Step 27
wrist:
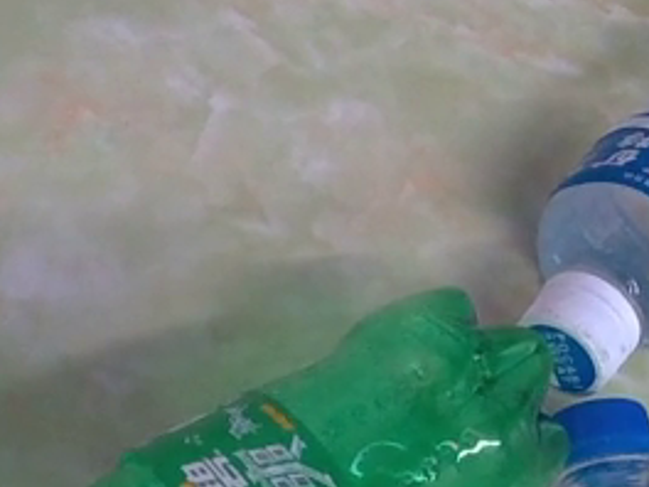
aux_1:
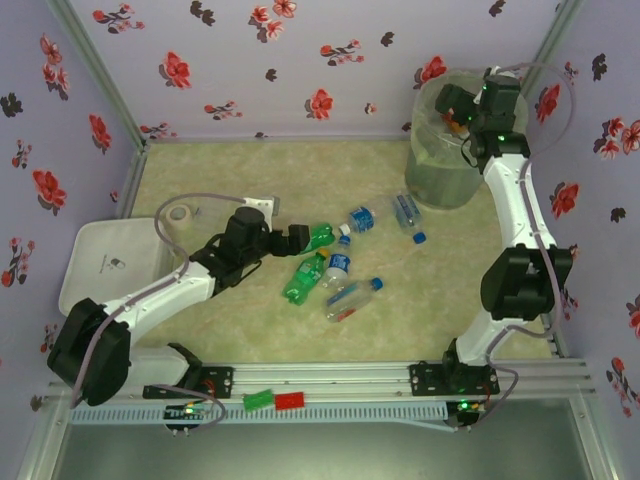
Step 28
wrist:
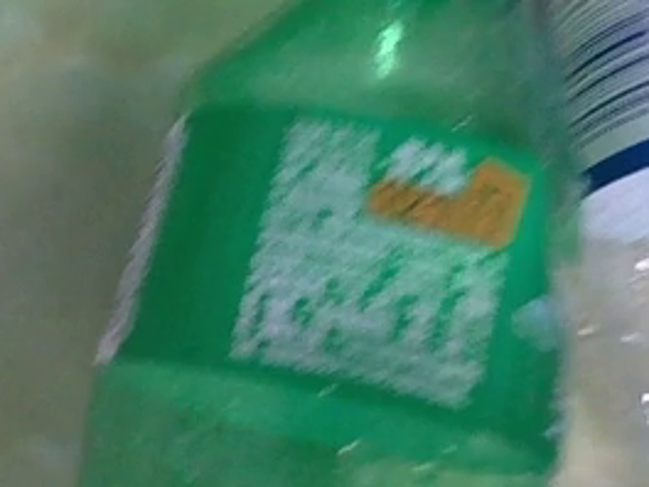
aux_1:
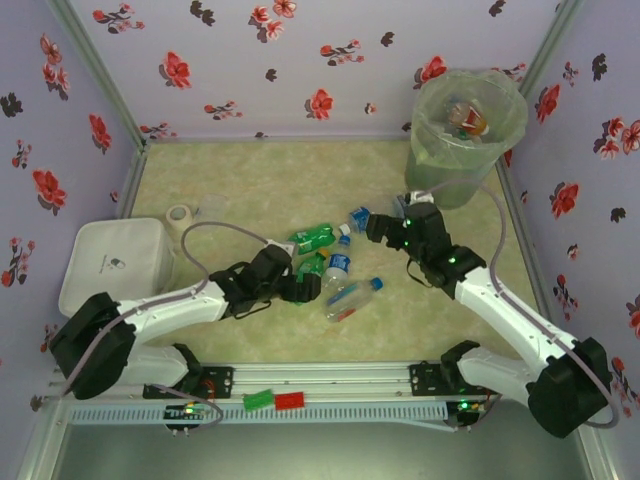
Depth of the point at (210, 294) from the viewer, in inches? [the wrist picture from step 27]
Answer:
10.8 inches
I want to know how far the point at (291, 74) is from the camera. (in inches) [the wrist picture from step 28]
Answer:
4.6 inches
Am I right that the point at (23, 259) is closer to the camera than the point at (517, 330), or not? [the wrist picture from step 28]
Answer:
no
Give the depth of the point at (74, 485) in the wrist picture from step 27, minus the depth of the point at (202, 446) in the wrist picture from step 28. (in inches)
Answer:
5.2 inches
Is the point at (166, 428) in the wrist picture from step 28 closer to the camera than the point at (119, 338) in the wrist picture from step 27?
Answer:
yes
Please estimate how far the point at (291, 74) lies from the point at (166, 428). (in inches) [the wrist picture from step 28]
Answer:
1.7 inches
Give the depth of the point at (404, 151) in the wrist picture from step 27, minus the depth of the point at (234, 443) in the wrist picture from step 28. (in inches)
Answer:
8.8 inches
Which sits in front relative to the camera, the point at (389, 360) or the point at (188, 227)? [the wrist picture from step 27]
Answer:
the point at (389, 360)
